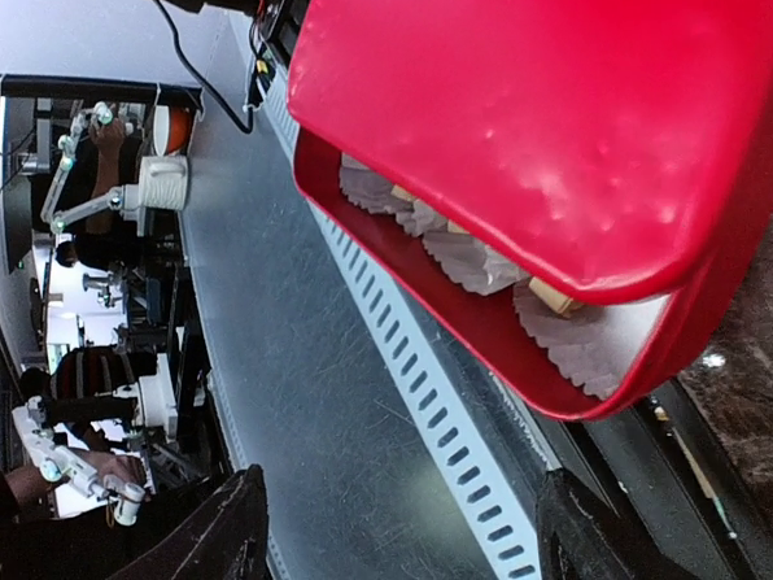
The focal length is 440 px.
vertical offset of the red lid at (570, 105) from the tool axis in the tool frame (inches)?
up by 3.2in

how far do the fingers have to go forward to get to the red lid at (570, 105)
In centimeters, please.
roughly 2.2cm

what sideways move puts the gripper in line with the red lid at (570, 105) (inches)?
right by 1.3in

